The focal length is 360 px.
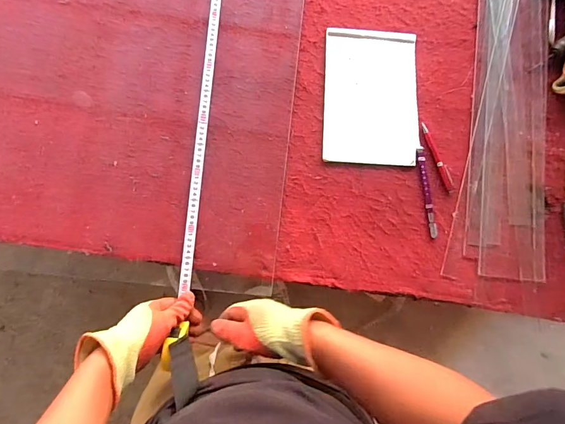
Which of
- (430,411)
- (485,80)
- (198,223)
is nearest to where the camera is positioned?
(430,411)

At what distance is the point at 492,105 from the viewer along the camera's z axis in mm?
682

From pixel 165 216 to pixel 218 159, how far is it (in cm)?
13.8

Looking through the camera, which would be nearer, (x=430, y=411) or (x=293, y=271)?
(x=430, y=411)

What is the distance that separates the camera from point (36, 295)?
1.421m

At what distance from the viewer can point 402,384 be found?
16.98 inches

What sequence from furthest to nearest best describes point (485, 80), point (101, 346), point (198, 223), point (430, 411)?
point (485, 80), point (198, 223), point (101, 346), point (430, 411)

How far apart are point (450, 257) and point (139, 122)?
619 millimetres

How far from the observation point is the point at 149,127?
63.3 cm

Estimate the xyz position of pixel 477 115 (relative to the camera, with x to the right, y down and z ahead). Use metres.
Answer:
(0.378, -0.188, 0.684)

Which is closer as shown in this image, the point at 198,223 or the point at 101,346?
the point at 101,346

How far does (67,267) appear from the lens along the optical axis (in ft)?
4.697

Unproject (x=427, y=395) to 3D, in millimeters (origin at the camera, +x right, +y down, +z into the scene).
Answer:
(160, 203, 415)

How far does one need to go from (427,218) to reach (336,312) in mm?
947

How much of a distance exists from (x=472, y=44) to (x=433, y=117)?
0.586 ft

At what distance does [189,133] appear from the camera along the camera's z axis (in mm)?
630

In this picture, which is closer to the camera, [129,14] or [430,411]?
[430,411]

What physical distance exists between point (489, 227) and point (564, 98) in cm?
31.8

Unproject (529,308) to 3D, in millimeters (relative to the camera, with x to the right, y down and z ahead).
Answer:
(461, 178, 685)

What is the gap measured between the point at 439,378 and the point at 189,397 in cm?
28.4

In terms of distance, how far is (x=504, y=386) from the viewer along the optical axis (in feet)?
5.262

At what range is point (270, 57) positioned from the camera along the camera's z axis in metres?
0.663

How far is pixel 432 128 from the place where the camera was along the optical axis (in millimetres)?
684
